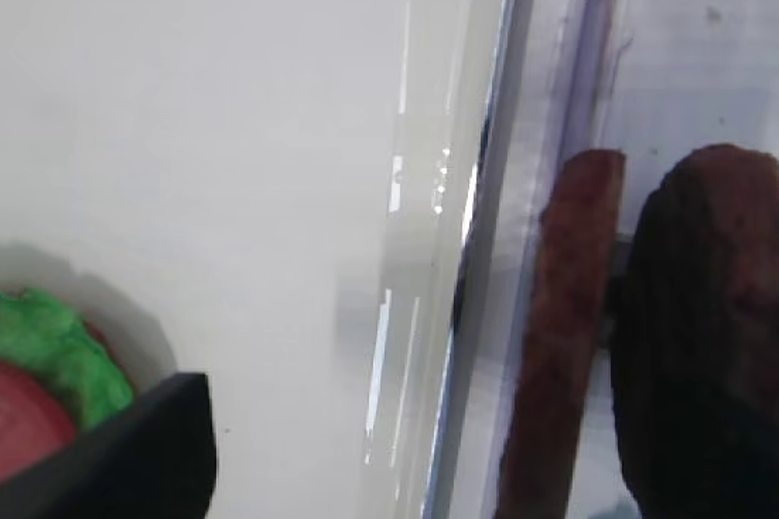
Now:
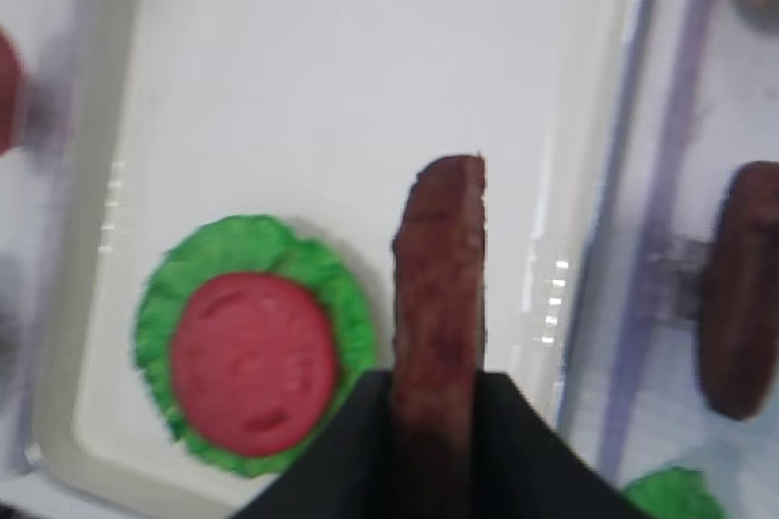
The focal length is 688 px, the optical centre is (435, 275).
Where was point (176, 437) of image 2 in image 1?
out of view
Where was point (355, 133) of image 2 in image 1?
[78, 106]
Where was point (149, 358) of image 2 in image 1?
out of view
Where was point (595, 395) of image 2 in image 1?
[486, 453]
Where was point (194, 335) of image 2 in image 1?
out of view
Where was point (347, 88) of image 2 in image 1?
[50, 32]
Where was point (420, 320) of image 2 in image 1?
moved
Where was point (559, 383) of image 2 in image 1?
[436, 445]
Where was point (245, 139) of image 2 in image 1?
out of view
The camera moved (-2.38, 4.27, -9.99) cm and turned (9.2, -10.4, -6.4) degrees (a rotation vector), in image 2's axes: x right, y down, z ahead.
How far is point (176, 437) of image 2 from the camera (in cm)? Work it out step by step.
In image 1: out of view, so can't triangulate
Depth ≈ 32.7 cm
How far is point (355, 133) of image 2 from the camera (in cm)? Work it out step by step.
In image 1: (78, 106)
Lens distortion: small
With the camera's turn undone = (78, 106) rotated by (-9.2, 10.4, 6.4) degrees = (244, 199)
Shift in x = 244 − 355 = -111 px
Pixels from centre = 244 − 435 = -191 px
Depth = (focal length × move right − pixels from centre × move ahead) / shift = (688 × (-2.38) − (-191) × (-9.99)) / (-111) = (-1637.44 − 1908.09) / (-111) = -3545.53 / (-111) = 31.9 cm
